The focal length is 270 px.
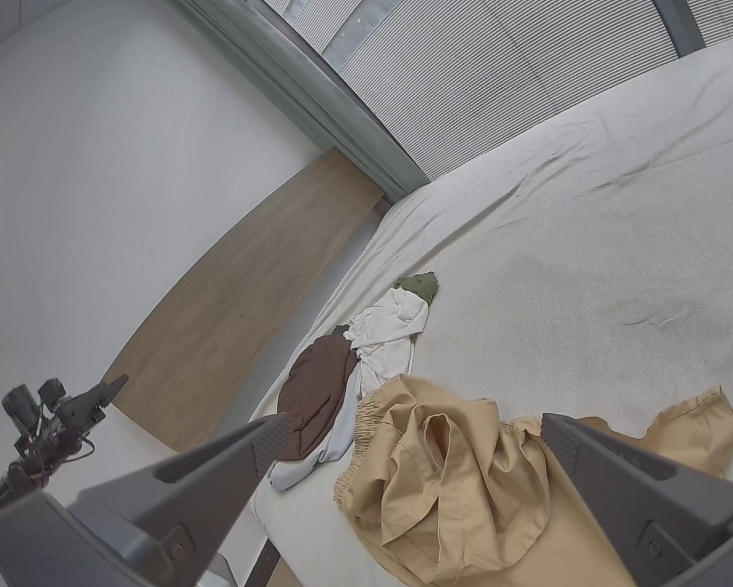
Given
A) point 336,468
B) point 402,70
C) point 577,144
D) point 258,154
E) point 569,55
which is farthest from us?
point 258,154

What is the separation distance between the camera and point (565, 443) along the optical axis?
67mm

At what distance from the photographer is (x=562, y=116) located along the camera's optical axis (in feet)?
2.24

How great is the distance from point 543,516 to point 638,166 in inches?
22.04

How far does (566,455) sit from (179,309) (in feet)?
3.52

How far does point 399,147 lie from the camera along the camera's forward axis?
1.34 meters

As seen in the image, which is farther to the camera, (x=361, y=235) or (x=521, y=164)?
(x=361, y=235)

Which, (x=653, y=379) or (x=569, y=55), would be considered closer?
(x=653, y=379)

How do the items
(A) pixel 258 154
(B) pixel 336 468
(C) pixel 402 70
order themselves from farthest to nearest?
(A) pixel 258 154, (C) pixel 402 70, (B) pixel 336 468

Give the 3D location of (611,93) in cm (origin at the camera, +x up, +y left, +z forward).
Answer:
(66.3, -77.3, 52.2)

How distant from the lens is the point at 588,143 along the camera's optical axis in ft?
1.53

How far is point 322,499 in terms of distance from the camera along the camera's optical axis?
1.326ft

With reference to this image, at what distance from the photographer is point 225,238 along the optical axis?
1.01m

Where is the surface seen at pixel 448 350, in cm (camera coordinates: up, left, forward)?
(-9.5, -13.2, 42.8)

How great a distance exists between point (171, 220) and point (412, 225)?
0.94 m

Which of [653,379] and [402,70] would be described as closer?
[653,379]

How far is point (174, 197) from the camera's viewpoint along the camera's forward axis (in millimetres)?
962

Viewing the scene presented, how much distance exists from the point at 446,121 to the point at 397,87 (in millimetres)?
297

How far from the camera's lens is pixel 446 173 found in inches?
51.70

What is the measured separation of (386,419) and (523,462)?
164 millimetres

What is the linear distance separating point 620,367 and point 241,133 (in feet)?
5.18

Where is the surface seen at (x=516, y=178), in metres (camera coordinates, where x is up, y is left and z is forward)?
(0.316, -0.402, 0.634)

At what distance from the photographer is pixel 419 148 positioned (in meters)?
1.30
